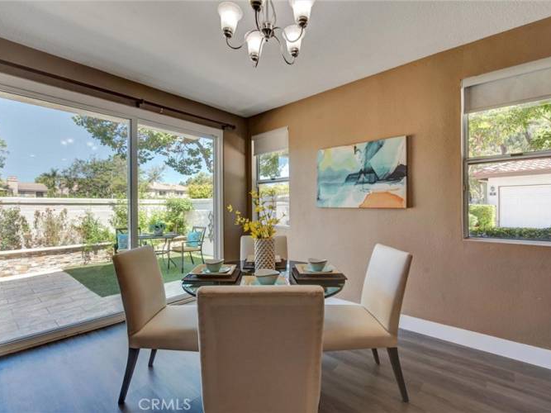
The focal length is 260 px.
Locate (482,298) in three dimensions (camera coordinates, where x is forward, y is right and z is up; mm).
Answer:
(2270, 1755, -783)

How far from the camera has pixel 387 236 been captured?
2797mm

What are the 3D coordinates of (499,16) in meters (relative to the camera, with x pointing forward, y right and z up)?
(1.99, 1.66, 1.41)

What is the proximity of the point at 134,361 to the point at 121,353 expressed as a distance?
0.79 meters

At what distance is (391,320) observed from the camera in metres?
1.65

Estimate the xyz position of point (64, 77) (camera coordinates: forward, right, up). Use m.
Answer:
(2.45, -1.99, 1.22)

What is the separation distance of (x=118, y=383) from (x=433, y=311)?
8.84 ft

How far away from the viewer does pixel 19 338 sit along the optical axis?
7.45ft

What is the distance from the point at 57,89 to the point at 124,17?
1.08 meters

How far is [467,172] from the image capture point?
7.83 feet

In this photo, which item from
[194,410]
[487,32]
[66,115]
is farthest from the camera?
[66,115]

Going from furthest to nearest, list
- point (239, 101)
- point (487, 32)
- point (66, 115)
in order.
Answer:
point (239, 101)
point (66, 115)
point (487, 32)

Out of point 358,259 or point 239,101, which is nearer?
point 358,259

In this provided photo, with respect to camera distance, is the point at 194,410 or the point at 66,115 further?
the point at 66,115

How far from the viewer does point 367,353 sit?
224cm

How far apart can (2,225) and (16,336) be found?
0.98 metres

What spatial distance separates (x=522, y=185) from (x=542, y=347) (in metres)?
1.25

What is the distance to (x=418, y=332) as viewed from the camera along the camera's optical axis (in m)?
2.59

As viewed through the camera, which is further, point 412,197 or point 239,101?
point 239,101

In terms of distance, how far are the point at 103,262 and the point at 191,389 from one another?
1.75 metres

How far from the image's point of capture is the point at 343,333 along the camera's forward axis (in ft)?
5.34

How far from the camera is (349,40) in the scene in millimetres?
2218

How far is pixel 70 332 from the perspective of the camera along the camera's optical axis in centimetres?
249
